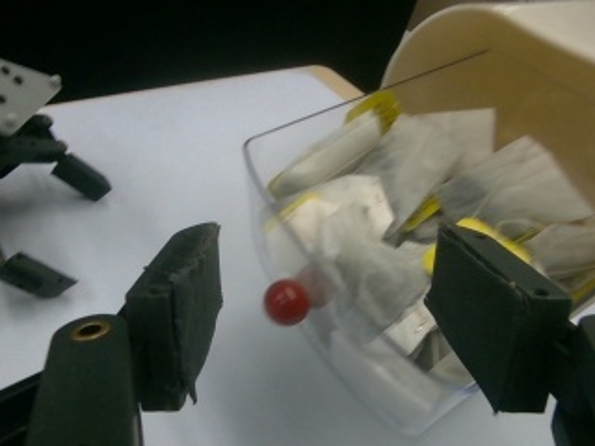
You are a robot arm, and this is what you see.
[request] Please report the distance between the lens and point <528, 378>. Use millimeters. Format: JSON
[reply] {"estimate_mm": 71}
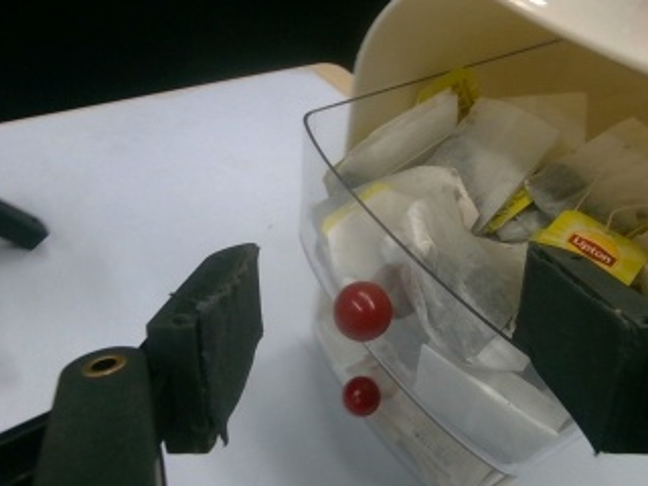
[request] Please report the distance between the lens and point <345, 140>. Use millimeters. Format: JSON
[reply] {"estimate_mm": 168}
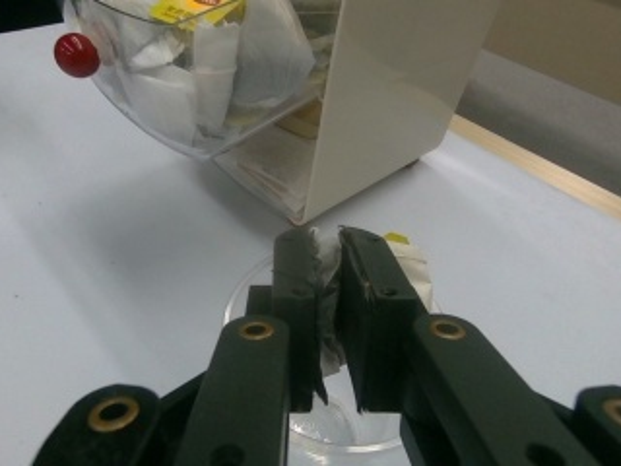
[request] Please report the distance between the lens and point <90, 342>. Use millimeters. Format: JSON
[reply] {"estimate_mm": 211}
